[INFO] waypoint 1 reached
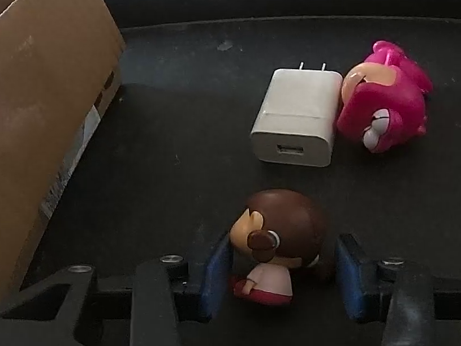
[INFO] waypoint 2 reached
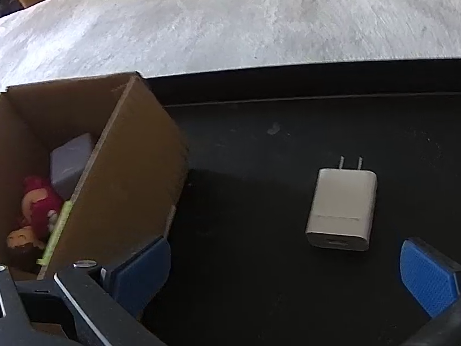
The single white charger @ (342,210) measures 4 centimetres across.
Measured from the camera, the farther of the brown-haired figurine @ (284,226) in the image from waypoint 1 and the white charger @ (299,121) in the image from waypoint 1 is the white charger.
